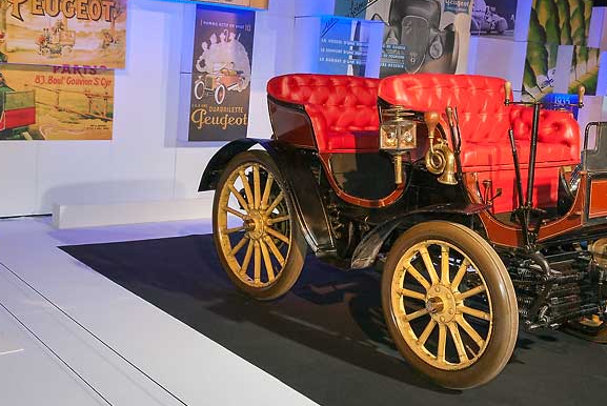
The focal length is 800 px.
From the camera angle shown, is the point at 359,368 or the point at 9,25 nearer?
the point at 359,368

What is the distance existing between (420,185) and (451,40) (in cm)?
515

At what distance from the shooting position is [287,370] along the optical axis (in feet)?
10.9

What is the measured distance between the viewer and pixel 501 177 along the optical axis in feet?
11.7

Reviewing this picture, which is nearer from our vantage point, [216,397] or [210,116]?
[216,397]

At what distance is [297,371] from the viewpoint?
3328mm

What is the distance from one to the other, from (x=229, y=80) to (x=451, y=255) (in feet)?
12.5

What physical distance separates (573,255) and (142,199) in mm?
4068

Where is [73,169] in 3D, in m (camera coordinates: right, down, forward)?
(-1.80, -0.26, 6.21)

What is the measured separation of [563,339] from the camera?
3.88 meters

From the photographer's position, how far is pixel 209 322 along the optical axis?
3.89 m

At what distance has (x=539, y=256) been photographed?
10.6 ft

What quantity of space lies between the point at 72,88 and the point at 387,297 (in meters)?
3.65

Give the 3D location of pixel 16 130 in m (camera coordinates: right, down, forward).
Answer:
(-2.09, -0.53, 5.79)

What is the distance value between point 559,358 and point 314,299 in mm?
1349

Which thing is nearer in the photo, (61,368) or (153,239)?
(61,368)

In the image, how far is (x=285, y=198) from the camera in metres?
4.00

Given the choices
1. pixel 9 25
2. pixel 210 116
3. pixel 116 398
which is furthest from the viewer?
pixel 210 116

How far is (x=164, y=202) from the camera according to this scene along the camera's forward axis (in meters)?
6.30

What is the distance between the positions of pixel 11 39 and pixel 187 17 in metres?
1.52

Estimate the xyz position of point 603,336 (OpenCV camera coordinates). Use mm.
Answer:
(1423, 633, 3825)

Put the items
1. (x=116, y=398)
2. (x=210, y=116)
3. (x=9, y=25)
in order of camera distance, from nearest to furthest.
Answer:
(x=116, y=398) → (x=9, y=25) → (x=210, y=116)

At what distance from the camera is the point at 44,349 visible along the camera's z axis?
3.39 m
